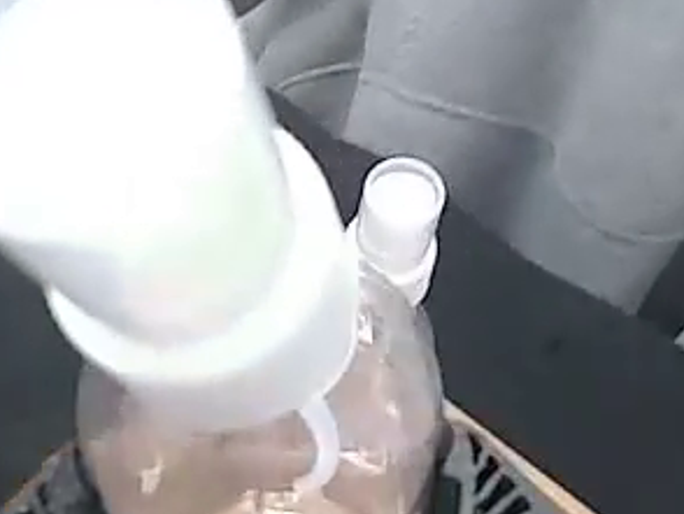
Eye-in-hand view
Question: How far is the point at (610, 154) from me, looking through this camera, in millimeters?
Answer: 541 millimeters

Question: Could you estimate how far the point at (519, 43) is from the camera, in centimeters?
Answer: 52.9 centimeters

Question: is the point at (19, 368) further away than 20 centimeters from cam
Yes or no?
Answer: yes

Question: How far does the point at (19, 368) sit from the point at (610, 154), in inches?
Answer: 12.7 inches

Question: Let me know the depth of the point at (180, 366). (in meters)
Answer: 0.084 meters

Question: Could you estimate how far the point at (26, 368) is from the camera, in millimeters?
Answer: 352 millimeters

